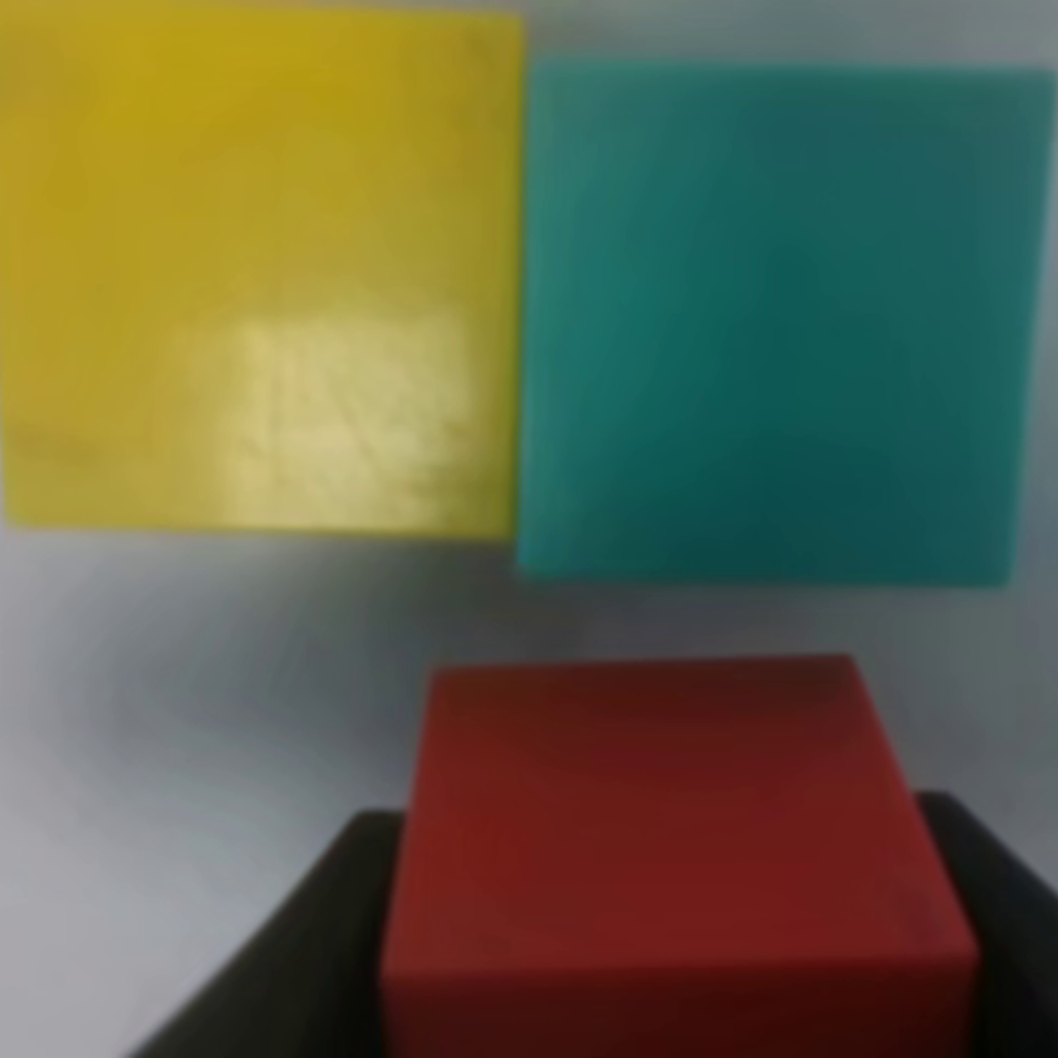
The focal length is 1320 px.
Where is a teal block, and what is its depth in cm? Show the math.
Location: (781, 258)
Edge pixels: (779, 580), (792, 66)
Apparent size = √((792 − 779)² + (580 − 66)²) = 514 px
Physical size ≈ 3.6 cm
Distance = focal length × physical size ÷ apparent size = 1320 × 3.6 ÷ 514 = 9.2 cm
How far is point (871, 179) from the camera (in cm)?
9.4
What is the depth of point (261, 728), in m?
0.156
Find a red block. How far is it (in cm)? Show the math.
Location: (668, 860)
Edge pixels: (402, 858), (935, 858)
Apparent size = 935 − 402 = 533 px
Physical size ≈ 3.9 cm
Distance = focal length × physical size ÷ apparent size = 1320 × 3.9 ÷ 533 = 9.7 cm
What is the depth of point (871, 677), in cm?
15.6
